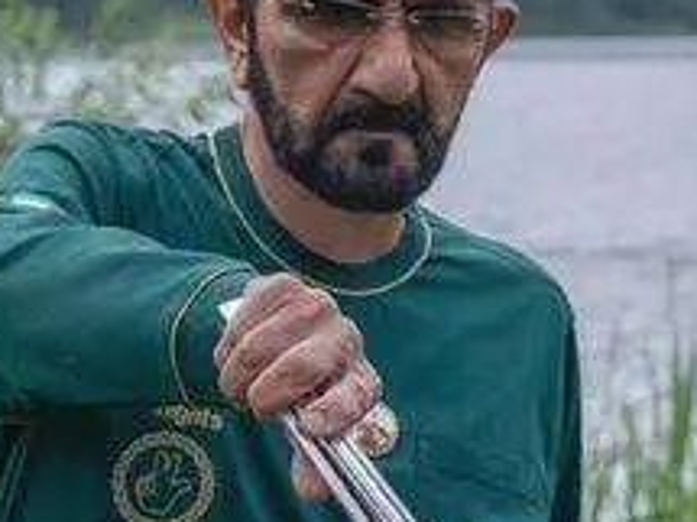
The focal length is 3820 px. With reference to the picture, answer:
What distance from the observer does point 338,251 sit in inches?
133

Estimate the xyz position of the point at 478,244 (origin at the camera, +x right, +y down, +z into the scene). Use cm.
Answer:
(12, -1, 349)

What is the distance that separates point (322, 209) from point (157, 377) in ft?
2.02

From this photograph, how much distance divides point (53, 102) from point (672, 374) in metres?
2.51

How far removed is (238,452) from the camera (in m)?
3.21

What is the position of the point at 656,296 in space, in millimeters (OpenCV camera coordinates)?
(583, 67, 7224)

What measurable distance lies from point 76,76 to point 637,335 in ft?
6.86

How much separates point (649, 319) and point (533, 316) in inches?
148

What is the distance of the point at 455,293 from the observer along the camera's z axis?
3432 mm

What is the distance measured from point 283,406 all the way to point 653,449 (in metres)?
4.37

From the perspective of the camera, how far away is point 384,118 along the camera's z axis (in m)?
3.11

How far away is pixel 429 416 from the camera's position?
3.35 metres

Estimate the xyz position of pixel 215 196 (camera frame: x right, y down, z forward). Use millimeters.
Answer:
(-117, -57, 3367)

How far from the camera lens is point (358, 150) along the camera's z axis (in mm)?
3127

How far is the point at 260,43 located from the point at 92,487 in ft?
1.35

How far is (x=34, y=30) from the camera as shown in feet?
27.9

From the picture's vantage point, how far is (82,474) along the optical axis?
3.25m

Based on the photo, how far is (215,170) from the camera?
339cm
